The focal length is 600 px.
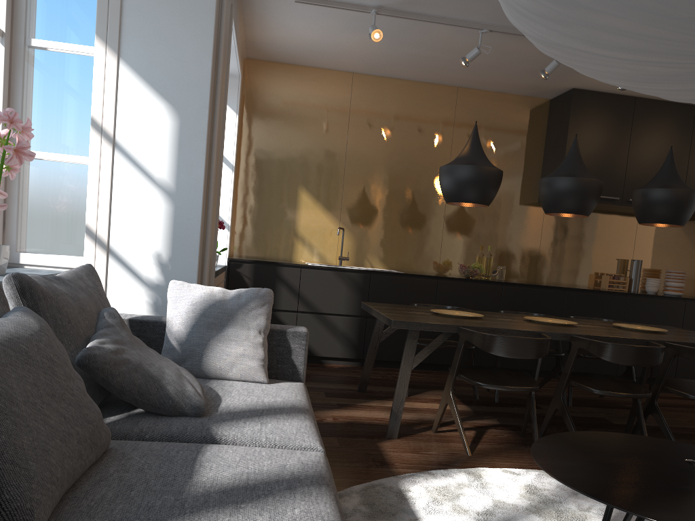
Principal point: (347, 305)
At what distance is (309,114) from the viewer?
19.3 ft

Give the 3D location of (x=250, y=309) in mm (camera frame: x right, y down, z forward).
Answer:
(-433, 18, 2684)

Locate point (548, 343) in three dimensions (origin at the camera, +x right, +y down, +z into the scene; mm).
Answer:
(1081, 205, 3234)

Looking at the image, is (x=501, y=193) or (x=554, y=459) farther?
(x=501, y=193)

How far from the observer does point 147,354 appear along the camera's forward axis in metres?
2.12

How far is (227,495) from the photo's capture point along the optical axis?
141cm

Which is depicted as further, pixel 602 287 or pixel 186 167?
pixel 602 287

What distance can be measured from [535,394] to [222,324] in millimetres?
3233

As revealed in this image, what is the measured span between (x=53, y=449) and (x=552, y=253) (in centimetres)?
590

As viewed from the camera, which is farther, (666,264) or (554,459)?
(666,264)

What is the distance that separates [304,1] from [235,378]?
296 centimetres

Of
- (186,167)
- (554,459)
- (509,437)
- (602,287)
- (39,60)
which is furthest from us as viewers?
(39,60)

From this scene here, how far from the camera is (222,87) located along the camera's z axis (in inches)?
146

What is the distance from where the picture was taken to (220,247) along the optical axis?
214 inches

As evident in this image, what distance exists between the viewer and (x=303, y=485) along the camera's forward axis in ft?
5.10

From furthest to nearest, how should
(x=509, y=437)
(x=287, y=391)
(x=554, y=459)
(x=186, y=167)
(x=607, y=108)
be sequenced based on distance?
(x=607, y=108)
(x=509, y=437)
(x=186, y=167)
(x=287, y=391)
(x=554, y=459)

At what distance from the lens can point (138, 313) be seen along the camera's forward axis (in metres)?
3.09

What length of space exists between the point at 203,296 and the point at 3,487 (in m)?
1.66

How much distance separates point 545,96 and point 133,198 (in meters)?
4.66

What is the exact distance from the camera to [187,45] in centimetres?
299

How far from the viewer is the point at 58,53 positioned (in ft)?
63.6

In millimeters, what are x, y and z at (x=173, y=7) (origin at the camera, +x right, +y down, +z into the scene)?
(-861, -1474, 2968)

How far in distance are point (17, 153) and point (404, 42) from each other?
3.44 m
